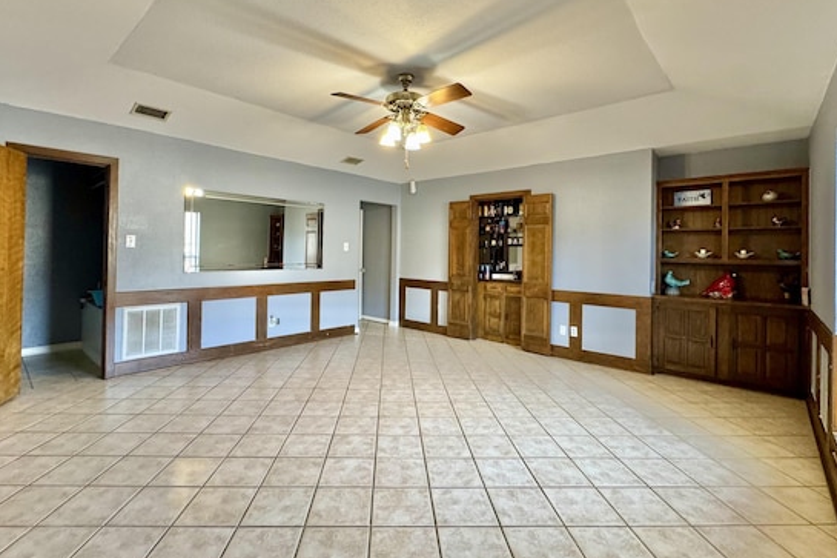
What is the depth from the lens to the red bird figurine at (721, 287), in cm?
439.5
